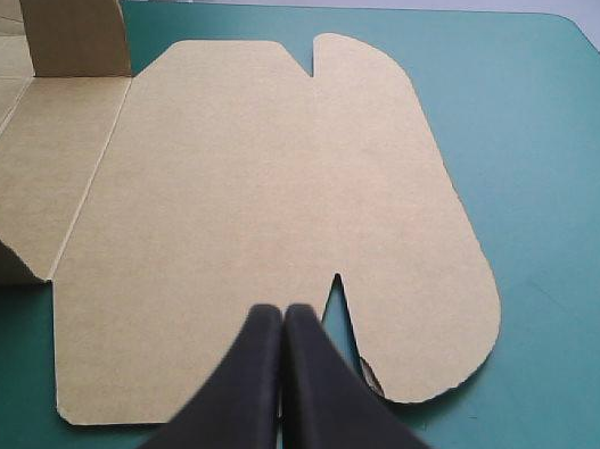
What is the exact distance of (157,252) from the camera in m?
0.368

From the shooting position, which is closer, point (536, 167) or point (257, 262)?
point (257, 262)

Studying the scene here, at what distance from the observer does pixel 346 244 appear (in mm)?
384

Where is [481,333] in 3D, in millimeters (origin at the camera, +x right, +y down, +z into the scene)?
(105, 63, 339)

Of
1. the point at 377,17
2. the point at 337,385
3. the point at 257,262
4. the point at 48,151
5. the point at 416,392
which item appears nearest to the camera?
the point at 337,385

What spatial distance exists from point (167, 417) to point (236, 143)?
0.799 feet

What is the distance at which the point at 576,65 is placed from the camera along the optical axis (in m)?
0.610

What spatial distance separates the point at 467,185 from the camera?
446mm

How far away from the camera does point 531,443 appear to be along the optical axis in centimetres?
29.4

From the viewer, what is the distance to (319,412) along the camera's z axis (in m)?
0.080

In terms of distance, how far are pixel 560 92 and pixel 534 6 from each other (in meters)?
2.231

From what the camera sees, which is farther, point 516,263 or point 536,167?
point 536,167

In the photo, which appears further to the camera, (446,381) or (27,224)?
(27,224)

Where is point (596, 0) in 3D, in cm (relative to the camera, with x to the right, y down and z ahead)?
(132.5, -100.9, 255.9)

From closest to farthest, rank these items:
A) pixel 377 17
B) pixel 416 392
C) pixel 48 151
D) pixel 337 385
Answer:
pixel 337 385 < pixel 416 392 < pixel 48 151 < pixel 377 17

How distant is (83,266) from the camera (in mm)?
356

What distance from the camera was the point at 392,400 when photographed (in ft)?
0.990

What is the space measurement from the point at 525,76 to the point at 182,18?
0.387m

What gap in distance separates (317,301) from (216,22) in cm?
43.0

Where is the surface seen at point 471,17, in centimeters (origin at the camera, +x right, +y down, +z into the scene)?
(21.1, -25.5, 69.4)

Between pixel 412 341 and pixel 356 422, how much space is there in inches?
10.29

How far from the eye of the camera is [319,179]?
1.430ft
